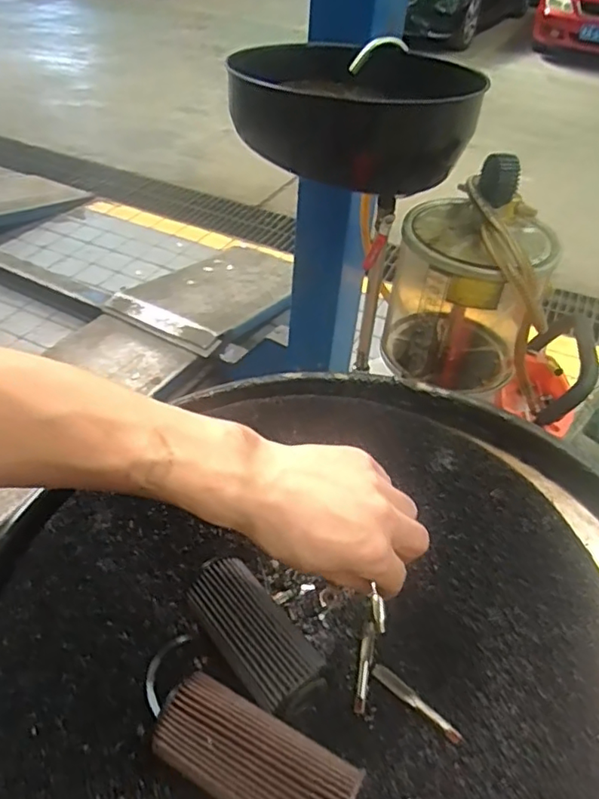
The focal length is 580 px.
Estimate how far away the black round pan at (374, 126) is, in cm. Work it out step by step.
Opposite edges: (230, 116), (479, 116)
True size across the line of sight ≈ 41.4 cm
Apparent size = 479 - 230 = 249 px
Distance from the camera = focal length * true size / apparent size = 580 * 41.4 / 249 = 96.4 cm
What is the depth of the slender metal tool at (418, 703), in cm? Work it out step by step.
Opposite edges: (373, 667), (462, 741)
True size across the line of sight ≈ 7.8 cm
Apparent size = sqrt((462 - 373)^2 + (741 - 667)^2) = 116 px
Distance from the camera = focal length * true size / apparent size = 580 * 7.8 / 116 = 39.0 cm
